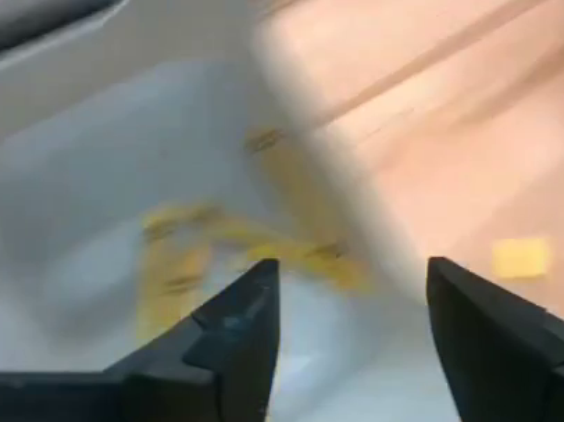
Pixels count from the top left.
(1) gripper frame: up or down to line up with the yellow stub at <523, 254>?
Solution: Go down.
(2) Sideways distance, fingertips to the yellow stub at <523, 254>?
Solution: That's 10.4cm to the right.
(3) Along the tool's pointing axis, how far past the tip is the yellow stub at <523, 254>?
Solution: 12.9cm in the pointing direction.
